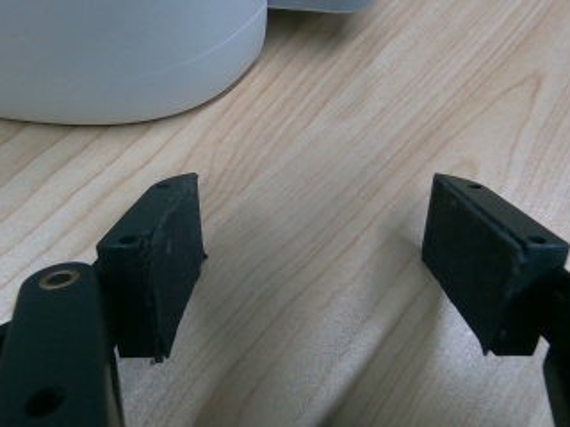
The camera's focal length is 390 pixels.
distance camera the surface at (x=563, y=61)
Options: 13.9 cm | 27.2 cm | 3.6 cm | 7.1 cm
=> 13.9 cm
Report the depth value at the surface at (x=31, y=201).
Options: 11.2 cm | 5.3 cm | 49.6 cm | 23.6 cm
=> 11.2 cm
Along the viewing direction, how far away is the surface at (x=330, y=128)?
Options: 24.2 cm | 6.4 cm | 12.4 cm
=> 12.4 cm
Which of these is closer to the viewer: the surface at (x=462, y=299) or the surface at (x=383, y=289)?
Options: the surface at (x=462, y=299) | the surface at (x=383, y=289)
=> the surface at (x=462, y=299)
